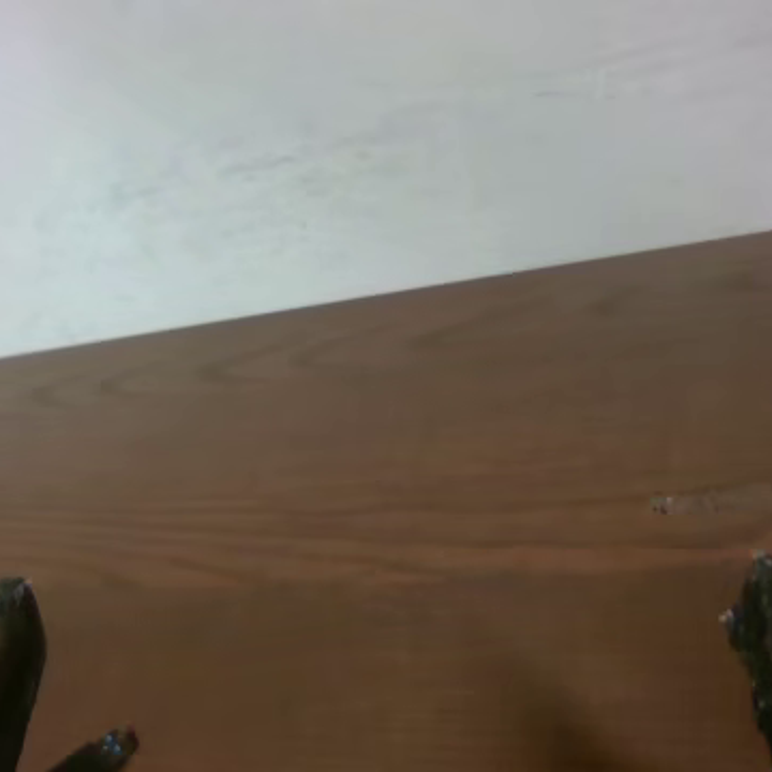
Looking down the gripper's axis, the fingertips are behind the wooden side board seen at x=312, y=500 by 26.3 centimetres.
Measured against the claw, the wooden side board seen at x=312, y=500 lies left.
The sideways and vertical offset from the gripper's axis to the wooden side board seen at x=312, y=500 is 3.4 centimetres to the left and 15.6 centimetres down.
